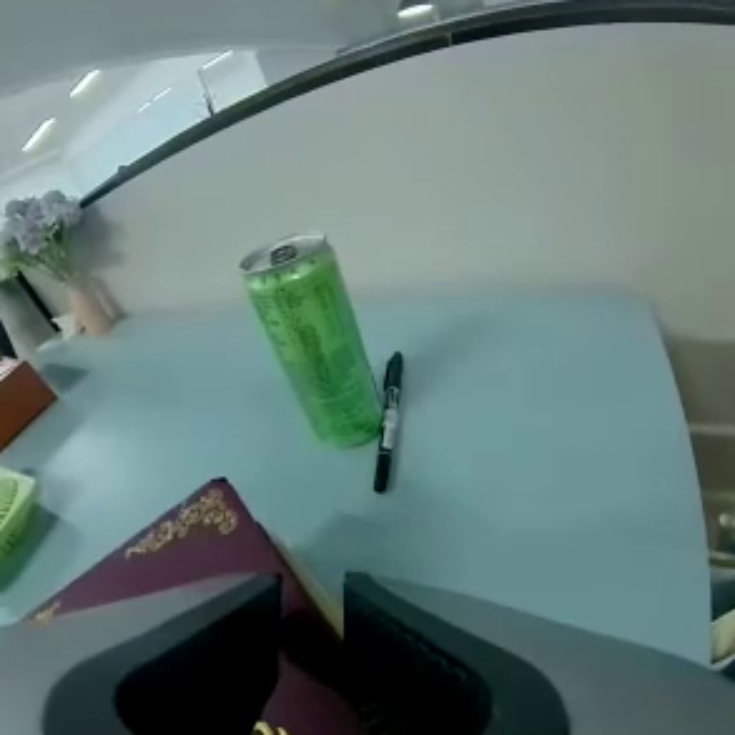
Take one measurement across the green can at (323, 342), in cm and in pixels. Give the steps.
Real size ~ 5.5 cm
Endpoints: (277, 358), (361, 330)
Size in pixels = sqrt((361 - 277)**2 + (358 - 330)**2) = 89 px
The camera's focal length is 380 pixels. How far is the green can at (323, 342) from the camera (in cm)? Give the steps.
Distance from the camera = focal length * real size / size in pixels = 380 * 5.5 / 89 = 23.5 cm
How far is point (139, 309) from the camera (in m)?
0.728
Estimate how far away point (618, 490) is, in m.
0.181
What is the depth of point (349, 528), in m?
0.228
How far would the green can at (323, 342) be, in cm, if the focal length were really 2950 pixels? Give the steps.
Distance from the camera = focal length * real size / size in pixels = 2950 * 5.5 / 89 = 182.3 cm
